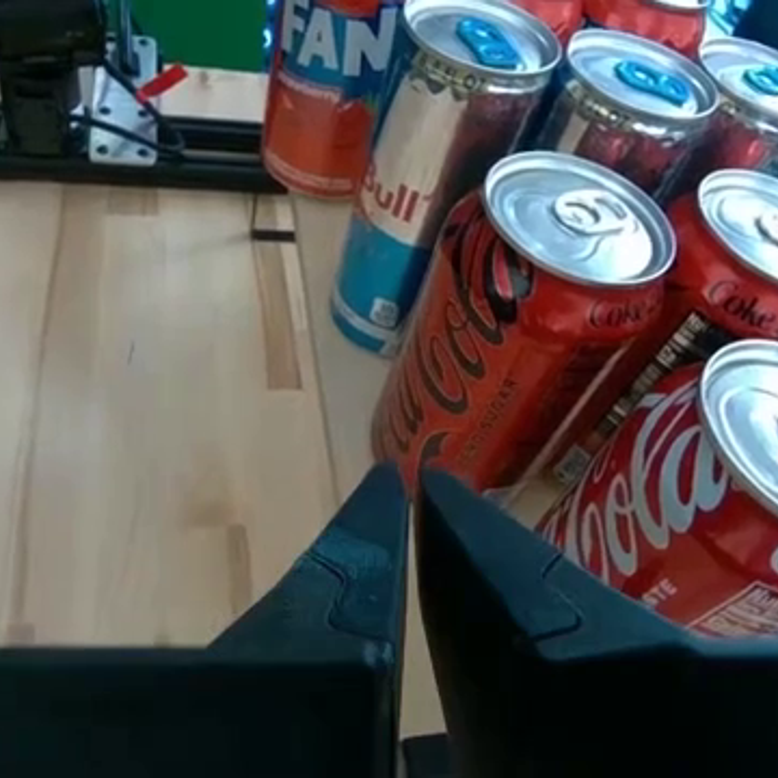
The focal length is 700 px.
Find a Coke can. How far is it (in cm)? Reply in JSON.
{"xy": [746, 511], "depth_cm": 14.3}
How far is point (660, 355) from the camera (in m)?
0.217
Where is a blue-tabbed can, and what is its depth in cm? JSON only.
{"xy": [478, 52], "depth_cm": 21.2}
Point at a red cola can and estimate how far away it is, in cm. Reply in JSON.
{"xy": [772, 273], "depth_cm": 19.0}
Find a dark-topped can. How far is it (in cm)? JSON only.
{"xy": [636, 100], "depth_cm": 21.4}
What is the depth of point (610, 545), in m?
0.173
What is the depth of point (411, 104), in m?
0.221
